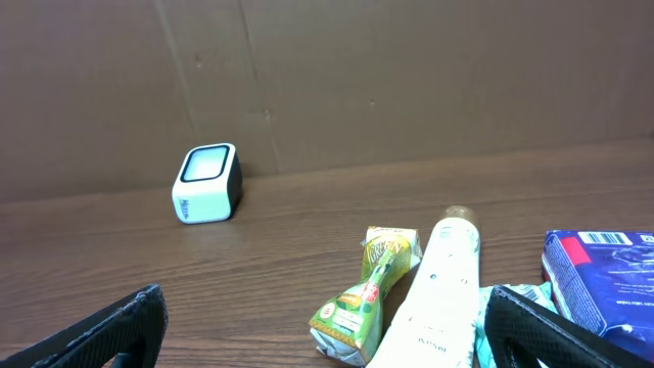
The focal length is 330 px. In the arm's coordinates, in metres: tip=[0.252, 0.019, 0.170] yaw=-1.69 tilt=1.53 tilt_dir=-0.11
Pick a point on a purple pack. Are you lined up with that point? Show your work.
Purple pack: pixel (598, 262)
Where the gripper would land if it went straight down: below the image
Offset right in the image ~ 0.196 m
Offset up in the image ~ 0.134 m
Image right, in the arm's axes = (cos(yaw), sin(yaw)) = (cos(-1.69), sin(-1.69)) = (-0.119, -0.993)
Image up, in the arm's axes = (-sin(yaw), cos(yaw)) = (0.993, -0.119)
Move = offset right * image right + offset up * image up = 0.196 * (-0.119, -0.993) + 0.134 * (0.993, -0.119) = (0.110, -0.211) m
Target = tip + move = (0.252, 0.019) + (0.110, -0.211) = (0.362, -0.192) m
Length of the move = sqrt(0.110**2 + (-0.211)**2) = 0.238 m
Lined up (within 0.02 m)? 0.238 >= 0.02, so no
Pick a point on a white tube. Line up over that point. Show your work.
White tube: pixel (427, 340)
Where the gripper would land if it went straight down: below the image
Offset right in the image ~ 0.055 m
Offset up in the image ~ 0.102 m
Image right, in the arm's axes = (cos(yaw), sin(yaw)) = (cos(-1.69), sin(-1.69)) = (-0.119, -0.993)
Image up, in the arm's axes = (-sin(yaw), cos(yaw)) = (0.993, -0.119)
Move = offset right * image right + offset up * image up = 0.055 * (-0.119, -0.993) + 0.102 * (0.993, -0.119) = (0.095, -0.067) m
Target = tip + move = (0.252, 0.019) + (0.095, -0.067) = (0.347, -0.048) m
Length of the move = sqrt(0.095**2 + (-0.067)**2) = 0.116 m
Already lined up (within 0.02 m)? 0.116 >= 0.02, so no
